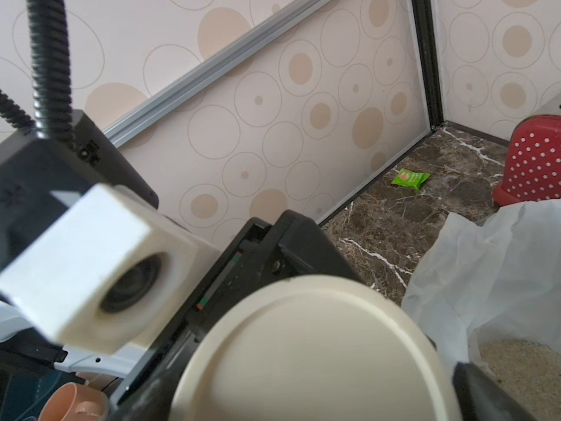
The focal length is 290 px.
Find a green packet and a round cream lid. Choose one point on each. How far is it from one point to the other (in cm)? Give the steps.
Green packet: pixel (410, 179), depth ≈ 73.5 cm
Round cream lid: pixel (315, 389), depth ≈ 8.0 cm
Gap across the image ≈ 26.7 cm
Depth gap = 73.5 - 8.0 = 65.5 cm
Total distance = √(gap across the image² + depth gap²) = √(26.7² + 65.5²) = 70.7 cm
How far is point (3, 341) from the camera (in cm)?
31.3
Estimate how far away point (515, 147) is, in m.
0.512
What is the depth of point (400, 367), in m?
0.079
